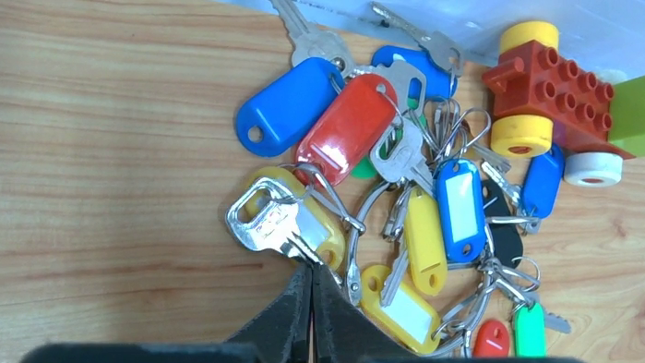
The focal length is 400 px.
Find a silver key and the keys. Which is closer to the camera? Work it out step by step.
Silver key: pixel (272, 217), depth ≈ 13.7 cm
Keys: pixel (459, 198), depth ≈ 17.2 cm
Compare the depths: 13.7 < 17.2
Closer: silver key
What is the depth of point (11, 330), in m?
0.108
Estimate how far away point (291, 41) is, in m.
0.150
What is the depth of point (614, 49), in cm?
21.8
